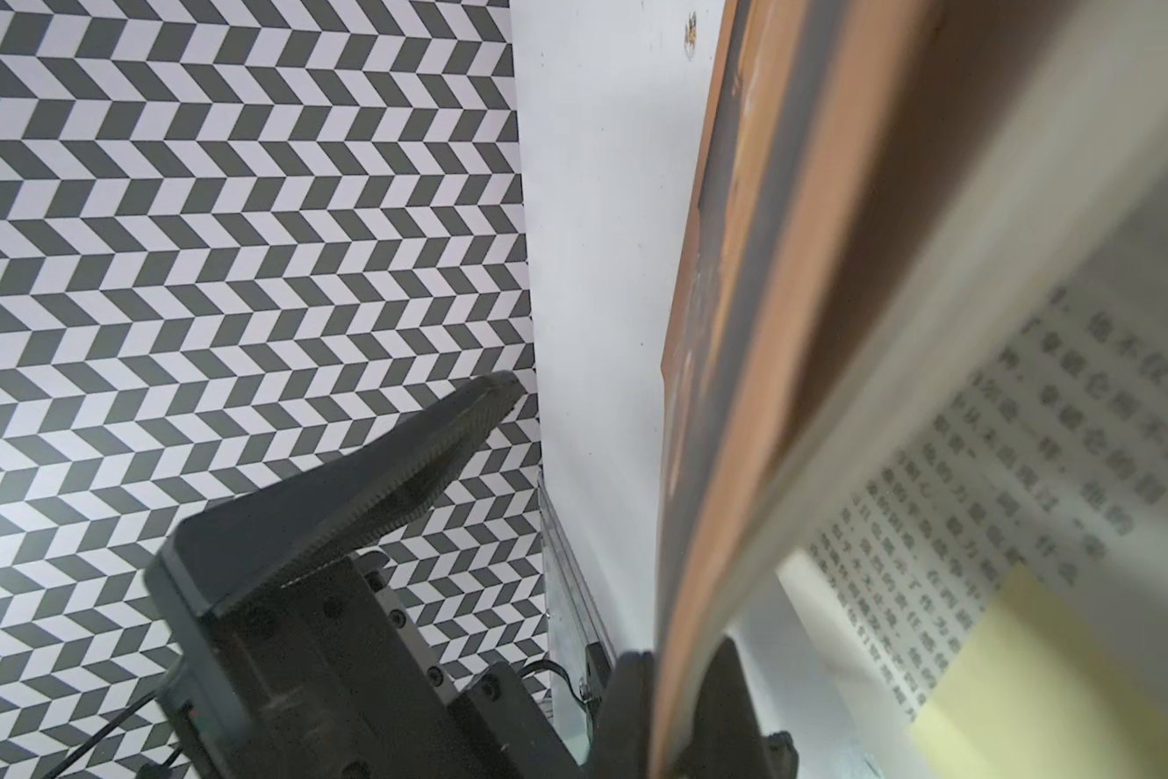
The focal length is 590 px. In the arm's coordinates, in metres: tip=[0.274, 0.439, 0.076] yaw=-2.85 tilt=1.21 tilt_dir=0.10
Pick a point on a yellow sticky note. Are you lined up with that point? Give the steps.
Yellow sticky note: at (1035, 675)
Spot straight below the gripper: (927, 564)
Offset right in the picture ≈ 0.025 m
Offset up in the picture ≈ -0.001 m
Picture right, in the arm's axes = (cos(yaw), sin(yaw)) = (cos(-2.85), sin(-2.85)) = (-0.958, -0.287)
Picture up, in the arm's axes = (-sin(yaw), cos(yaw)) = (0.287, -0.958)
Move = offset right · picture right + offset up · picture up = 0.025 · (-0.958, -0.287) + (-0.001) · (0.287, -0.958) = (-0.024, -0.006) m
Goal = tip + move = (0.274, 0.439) + (-0.024, -0.006) = (0.250, 0.433) m
Length of the move = √((-0.024)² + (-0.006)²) = 0.025 m
Lined up (within 0.02 m)? 0.025 ≥ 0.02, so no
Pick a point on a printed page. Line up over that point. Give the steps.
Printed page: at (1107, 421)
Spot straight below the gripper: (927, 564)
Offset right in the picture ≈ 0.024 m
Offset up in the picture ≈ 0.040 m
Picture right, in the arm's axes = (cos(yaw), sin(yaw)) = (cos(-2.85), sin(-2.85)) = (-0.958, -0.287)
Picture up, in the arm's axes = (-sin(yaw), cos(yaw)) = (0.287, -0.958)
Move = offset right · picture right + offset up · picture up = 0.024 · (-0.958, -0.287) + 0.040 · (0.287, -0.958) = (-0.012, -0.045) m
Goal = tip + move = (0.274, 0.439) + (-0.012, -0.045) = (0.262, 0.394) m
Length of the move = √((-0.012)² + (-0.045)²) = 0.047 m
Already lined up (within 0.02 m)? 0.047 ≥ 0.02, so no
